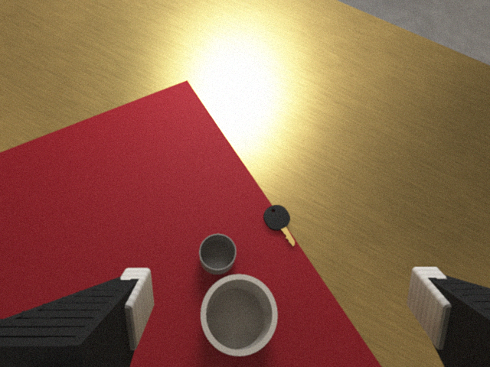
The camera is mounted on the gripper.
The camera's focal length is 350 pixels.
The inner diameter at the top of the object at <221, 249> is 3.3 cm.
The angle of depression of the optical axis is 64 deg.
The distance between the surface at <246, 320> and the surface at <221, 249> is 7.1 cm.
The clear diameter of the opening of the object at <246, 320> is 5.3 cm.
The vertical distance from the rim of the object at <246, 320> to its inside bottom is 4.0 cm.
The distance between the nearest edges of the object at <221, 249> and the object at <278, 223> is 4.4 cm.
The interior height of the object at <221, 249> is 1.9 cm.
